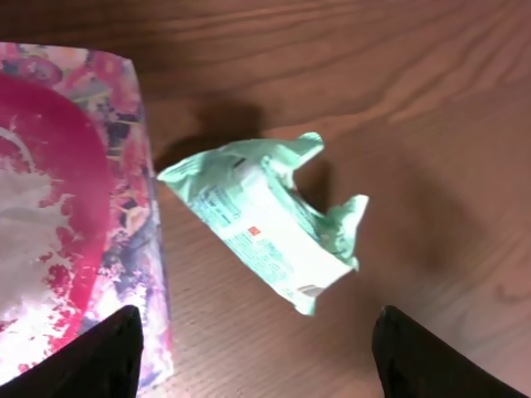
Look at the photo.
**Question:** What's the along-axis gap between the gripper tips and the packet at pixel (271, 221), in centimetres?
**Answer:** The packet at pixel (271, 221): 8 centimetres.

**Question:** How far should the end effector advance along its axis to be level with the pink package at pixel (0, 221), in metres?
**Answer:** Approximately 0.02 metres.

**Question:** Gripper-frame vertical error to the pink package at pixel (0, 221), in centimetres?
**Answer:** Move 2 centimetres up.

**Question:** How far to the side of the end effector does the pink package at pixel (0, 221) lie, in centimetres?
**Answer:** Should be 7 centimetres left.

